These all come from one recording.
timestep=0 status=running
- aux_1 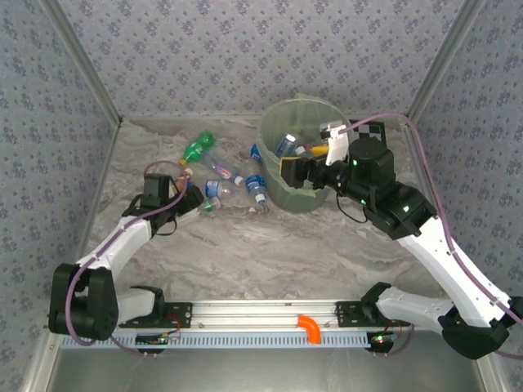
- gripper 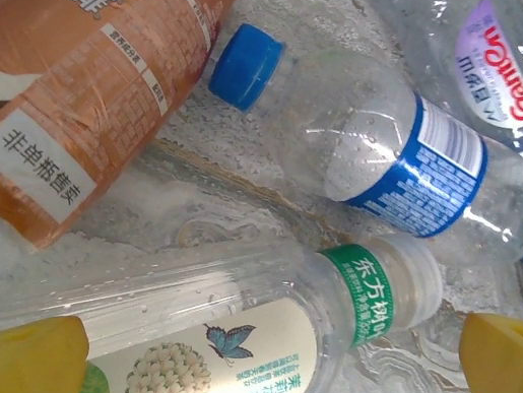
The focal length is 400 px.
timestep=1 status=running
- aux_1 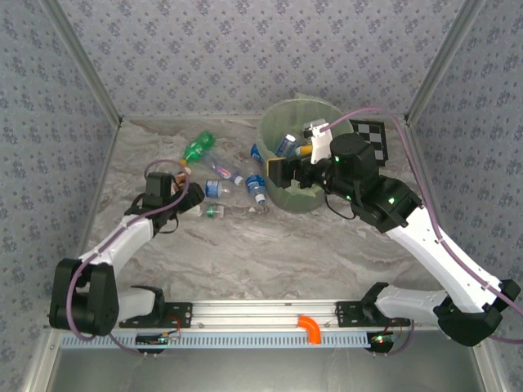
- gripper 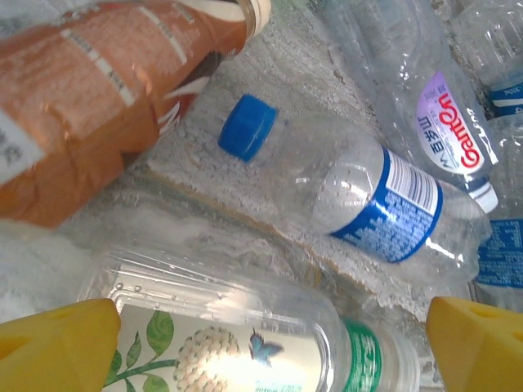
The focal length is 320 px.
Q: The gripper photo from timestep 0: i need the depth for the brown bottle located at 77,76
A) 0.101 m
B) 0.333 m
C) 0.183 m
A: A) 0.101 m
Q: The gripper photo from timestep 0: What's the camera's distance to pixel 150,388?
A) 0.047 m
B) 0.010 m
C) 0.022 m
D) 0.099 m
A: D) 0.099 m
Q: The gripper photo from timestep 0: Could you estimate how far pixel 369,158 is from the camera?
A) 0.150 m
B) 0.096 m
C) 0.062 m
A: A) 0.150 m
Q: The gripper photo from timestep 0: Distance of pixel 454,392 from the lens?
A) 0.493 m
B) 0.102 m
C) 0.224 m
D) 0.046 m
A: C) 0.224 m
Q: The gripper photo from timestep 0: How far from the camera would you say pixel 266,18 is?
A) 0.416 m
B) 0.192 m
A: B) 0.192 m
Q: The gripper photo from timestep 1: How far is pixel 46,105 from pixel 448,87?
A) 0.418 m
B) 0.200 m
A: B) 0.200 m
